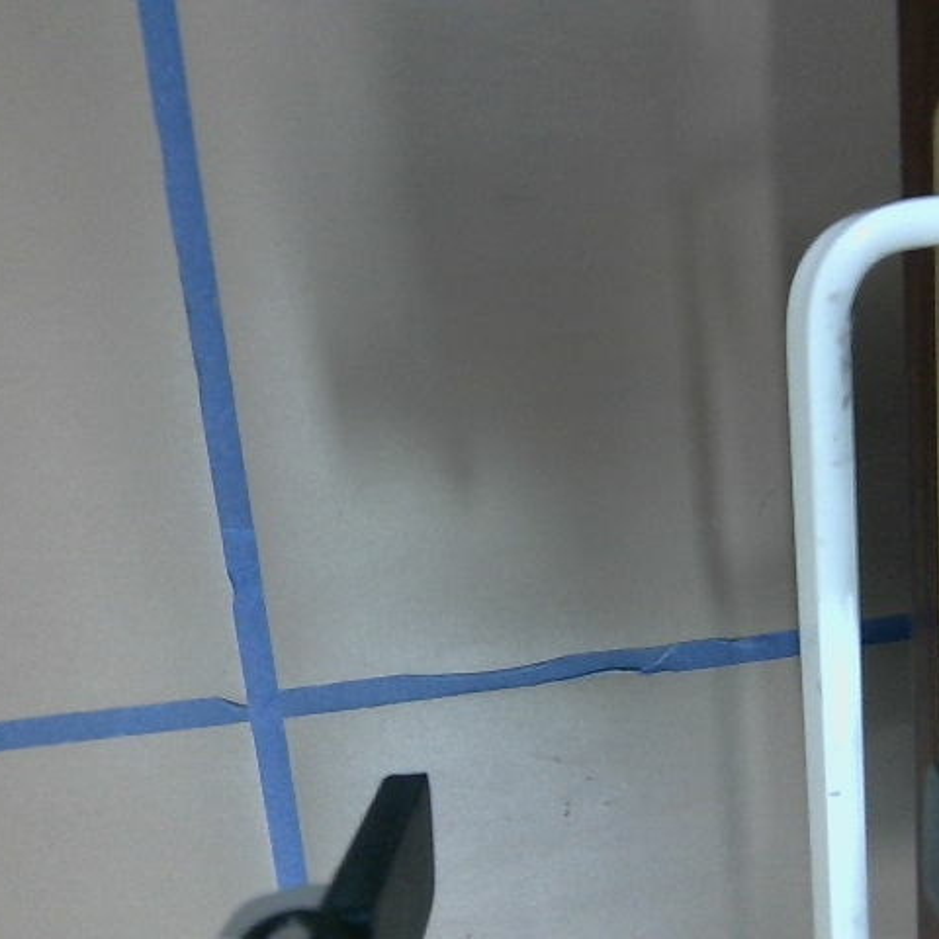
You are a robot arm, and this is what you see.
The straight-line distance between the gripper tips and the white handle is 94 mm.
